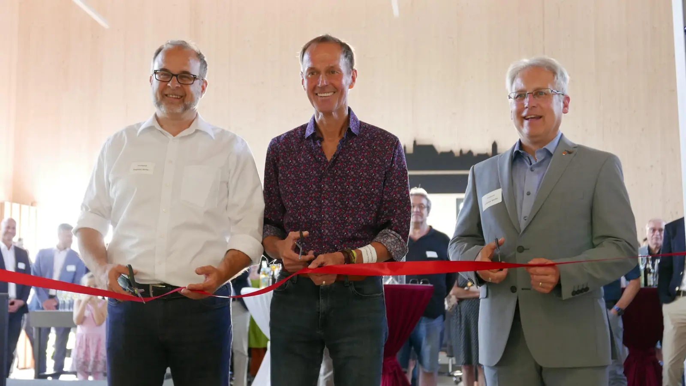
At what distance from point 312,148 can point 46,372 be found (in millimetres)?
5810

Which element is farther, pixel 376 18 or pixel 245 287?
pixel 376 18

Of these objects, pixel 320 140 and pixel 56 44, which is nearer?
pixel 320 140

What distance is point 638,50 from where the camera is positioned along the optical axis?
9.72 meters

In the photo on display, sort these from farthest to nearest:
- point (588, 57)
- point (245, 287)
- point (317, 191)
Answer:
point (588, 57) > point (245, 287) > point (317, 191)

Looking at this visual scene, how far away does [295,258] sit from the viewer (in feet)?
6.22

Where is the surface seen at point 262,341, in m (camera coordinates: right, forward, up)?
(-0.78, 5.90, -1.44)

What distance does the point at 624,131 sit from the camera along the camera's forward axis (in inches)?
373

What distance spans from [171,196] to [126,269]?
0.94ft

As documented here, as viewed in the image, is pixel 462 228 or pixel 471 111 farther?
pixel 471 111

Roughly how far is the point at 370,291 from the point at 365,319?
0.09 meters

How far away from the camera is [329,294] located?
1.95m

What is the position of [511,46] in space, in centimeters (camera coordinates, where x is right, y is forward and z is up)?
(279, 1008, 242)

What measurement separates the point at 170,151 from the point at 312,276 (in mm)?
706

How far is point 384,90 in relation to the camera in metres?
10.3

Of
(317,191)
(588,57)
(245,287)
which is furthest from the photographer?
(588,57)

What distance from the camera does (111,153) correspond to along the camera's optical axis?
2191 mm

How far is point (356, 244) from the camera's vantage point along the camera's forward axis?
203cm

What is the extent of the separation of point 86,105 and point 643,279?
375 inches

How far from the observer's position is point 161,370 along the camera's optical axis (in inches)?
79.4

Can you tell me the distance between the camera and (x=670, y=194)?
925cm

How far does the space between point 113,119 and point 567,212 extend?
10.3 m

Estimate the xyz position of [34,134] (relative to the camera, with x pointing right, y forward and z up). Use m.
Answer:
(-5.69, 11.23, 1.08)
